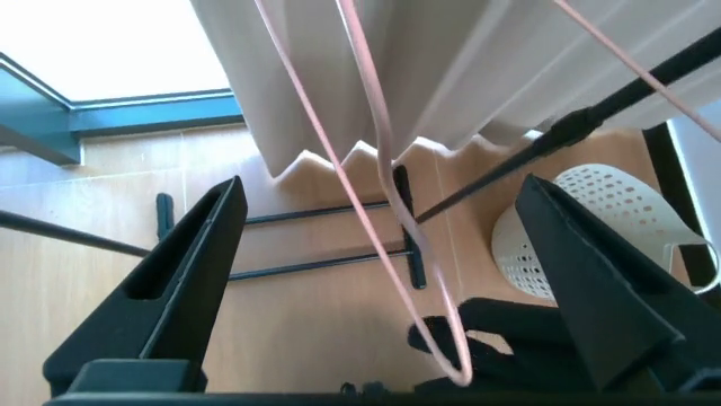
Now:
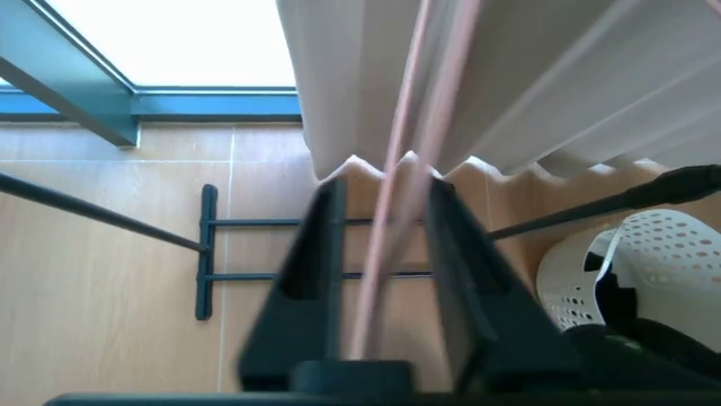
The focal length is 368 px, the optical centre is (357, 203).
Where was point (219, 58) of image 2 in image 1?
[155, 65]
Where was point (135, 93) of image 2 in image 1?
[72, 109]
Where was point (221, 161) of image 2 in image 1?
[172, 169]
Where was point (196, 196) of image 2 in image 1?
[151, 207]
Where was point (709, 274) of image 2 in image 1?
[636, 218]
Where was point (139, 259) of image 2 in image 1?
[98, 278]
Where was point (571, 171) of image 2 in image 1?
[511, 139]
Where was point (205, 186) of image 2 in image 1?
[159, 196]
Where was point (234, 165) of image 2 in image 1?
[187, 171]
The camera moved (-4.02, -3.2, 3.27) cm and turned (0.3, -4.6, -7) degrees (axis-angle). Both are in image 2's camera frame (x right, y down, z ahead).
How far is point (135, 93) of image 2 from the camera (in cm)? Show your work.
Same point in image 1: (72, 109)
Lens distortion: small
Corrected for the turn = (72, 109) rotated by (-0.3, 4.6, 7) degrees = (129, 86)
Shift in y = 86 - 93 = -7 px, too small to triangulate
Depth ≈ 114.1 cm
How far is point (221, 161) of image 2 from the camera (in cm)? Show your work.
Same point in image 1: (172, 169)
Lens distortion: small
Corrected for the turn = (172, 169) rotated by (-0.3, 4.6, 7) degrees = (213, 152)
Shift in y = 152 - 161 = -9 px, too small to triangulate
Depth ≈ 116.7 cm
